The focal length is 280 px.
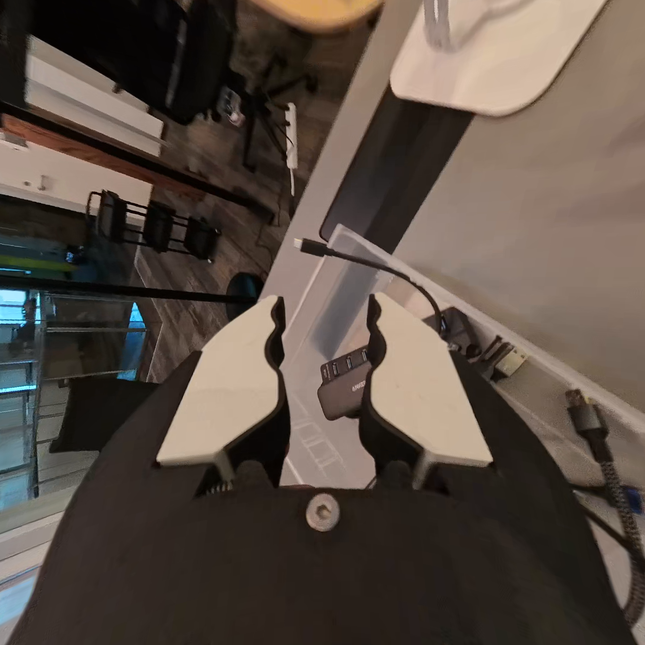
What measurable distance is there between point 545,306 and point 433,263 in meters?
0.100

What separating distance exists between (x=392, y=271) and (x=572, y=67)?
205 mm

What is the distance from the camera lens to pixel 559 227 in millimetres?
213

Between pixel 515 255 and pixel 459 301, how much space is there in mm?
87

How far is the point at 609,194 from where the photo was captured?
194 mm

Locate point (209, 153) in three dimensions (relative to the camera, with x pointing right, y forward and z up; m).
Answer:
(-0.953, 2.332, 1.439)

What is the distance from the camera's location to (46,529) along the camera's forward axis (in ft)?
11.152

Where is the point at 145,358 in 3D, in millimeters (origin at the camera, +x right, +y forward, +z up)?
(-2076, 3298, -413)

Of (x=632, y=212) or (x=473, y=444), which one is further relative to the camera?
(x=632, y=212)

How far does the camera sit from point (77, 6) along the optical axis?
1.149 metres

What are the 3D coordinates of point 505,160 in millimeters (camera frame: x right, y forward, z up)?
(159, 237, 141)

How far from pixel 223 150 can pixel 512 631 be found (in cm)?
267.9

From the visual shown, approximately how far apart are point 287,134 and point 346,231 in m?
1.446

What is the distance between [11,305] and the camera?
3.709 meters

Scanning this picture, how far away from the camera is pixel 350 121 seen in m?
0.351

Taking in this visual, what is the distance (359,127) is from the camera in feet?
1.124

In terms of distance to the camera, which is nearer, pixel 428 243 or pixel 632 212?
pixel 632 212

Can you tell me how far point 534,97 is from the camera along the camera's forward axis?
221 mm

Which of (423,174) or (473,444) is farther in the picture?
(423,174)

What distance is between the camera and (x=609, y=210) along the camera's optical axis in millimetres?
194

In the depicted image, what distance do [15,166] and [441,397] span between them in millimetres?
4022

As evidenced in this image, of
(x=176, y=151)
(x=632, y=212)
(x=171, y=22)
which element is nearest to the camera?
(x=632, y=212)

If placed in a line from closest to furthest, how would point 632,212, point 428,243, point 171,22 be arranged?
1. point 632,212
2. point 428,243
3. point 171,22
